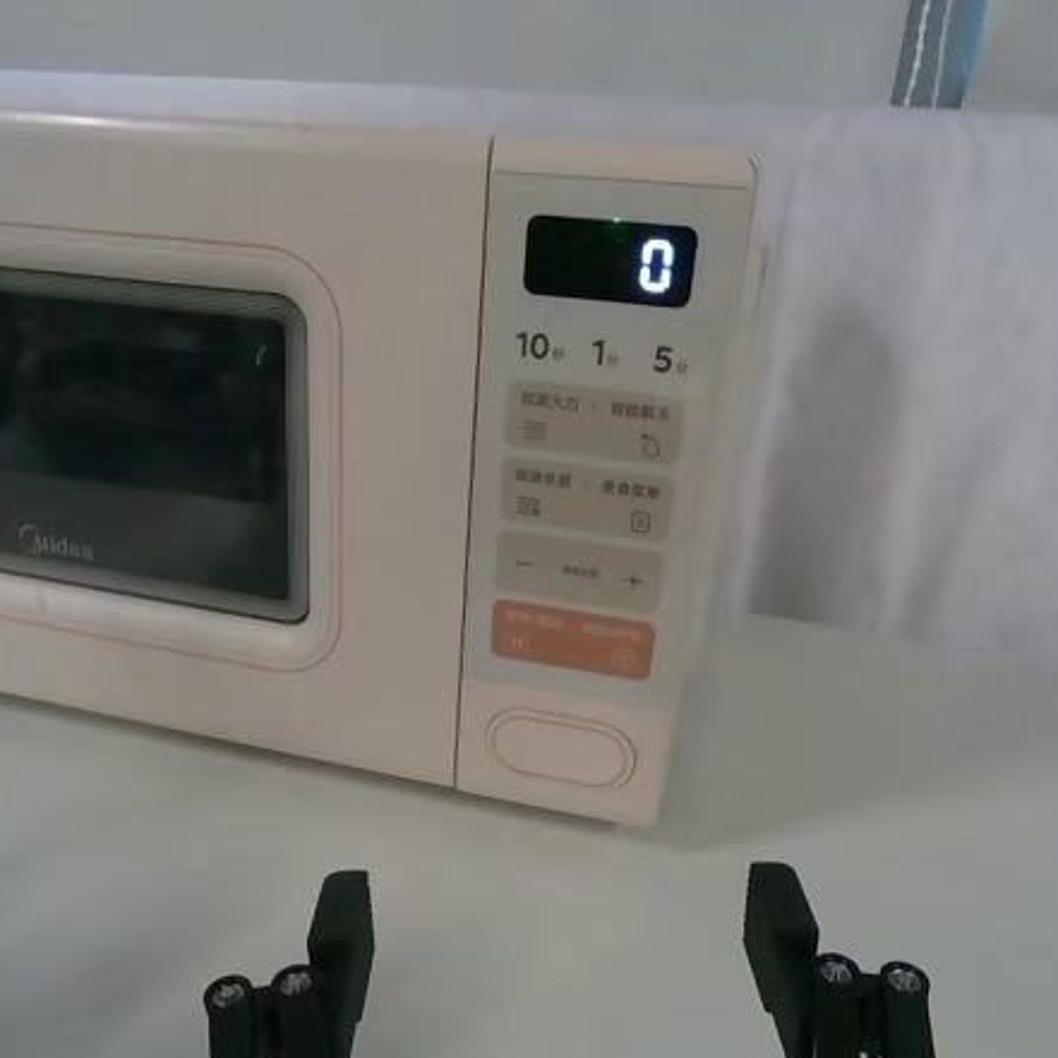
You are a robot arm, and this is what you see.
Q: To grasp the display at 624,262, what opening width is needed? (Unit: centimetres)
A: 2.4
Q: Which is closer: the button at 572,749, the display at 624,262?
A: display
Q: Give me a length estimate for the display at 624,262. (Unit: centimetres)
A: 5.2
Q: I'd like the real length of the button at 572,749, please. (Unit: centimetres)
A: 5.7
